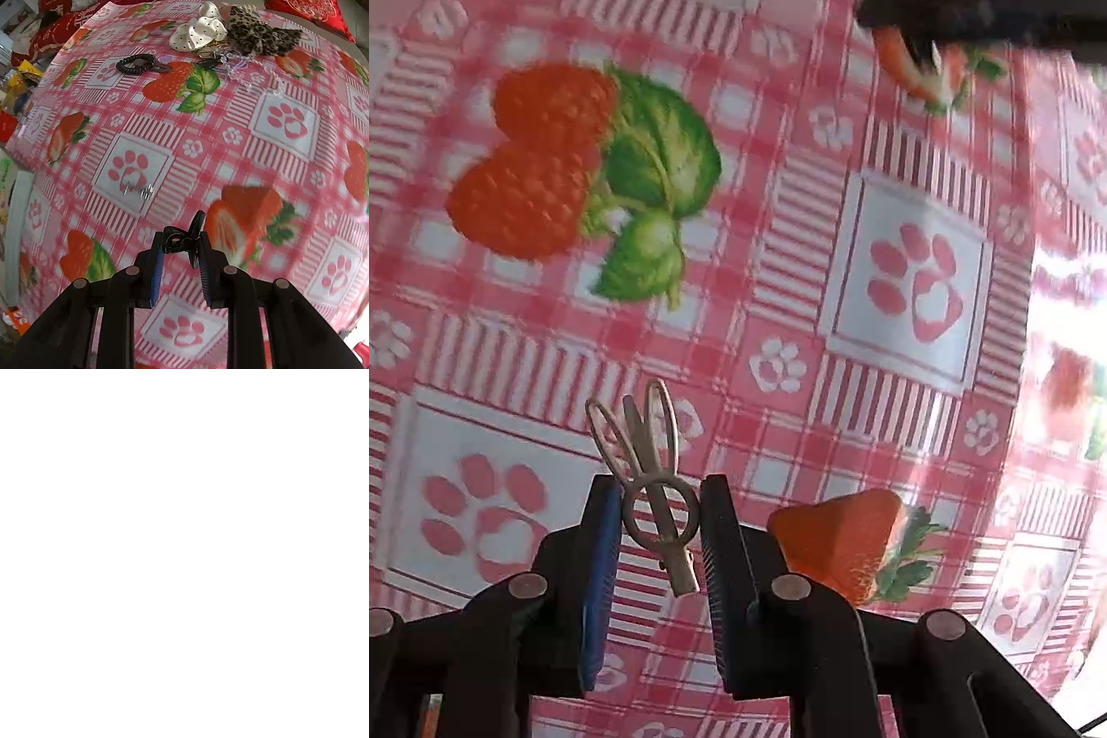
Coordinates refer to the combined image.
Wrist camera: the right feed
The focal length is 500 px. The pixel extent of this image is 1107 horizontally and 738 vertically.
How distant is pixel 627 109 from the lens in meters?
0.156

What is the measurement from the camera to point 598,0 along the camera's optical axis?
0.498 feet

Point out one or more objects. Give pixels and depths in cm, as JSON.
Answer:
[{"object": "silver metal hair clip", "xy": [647, 465], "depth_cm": 12.3}]

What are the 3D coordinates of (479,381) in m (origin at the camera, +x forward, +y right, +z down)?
(0.143, -0.080, 0.004)

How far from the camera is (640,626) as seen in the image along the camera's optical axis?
0.517 ft

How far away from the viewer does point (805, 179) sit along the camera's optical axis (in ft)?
0.573

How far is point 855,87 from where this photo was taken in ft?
0.597

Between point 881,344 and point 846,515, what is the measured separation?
0.208 ft

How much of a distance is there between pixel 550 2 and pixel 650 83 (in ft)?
0.184

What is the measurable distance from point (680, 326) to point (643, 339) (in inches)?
0.48

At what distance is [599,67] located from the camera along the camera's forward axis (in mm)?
153

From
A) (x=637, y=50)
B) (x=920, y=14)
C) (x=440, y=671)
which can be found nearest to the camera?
(x=440, y=671)

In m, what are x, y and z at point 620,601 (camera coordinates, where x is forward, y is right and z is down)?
(0.156, -0.038, 0.080)

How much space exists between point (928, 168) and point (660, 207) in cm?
11.6

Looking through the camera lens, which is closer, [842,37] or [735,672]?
[735,672]

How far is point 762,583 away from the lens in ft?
0.269

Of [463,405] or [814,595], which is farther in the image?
[463,405]

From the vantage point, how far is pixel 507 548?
0.478ft
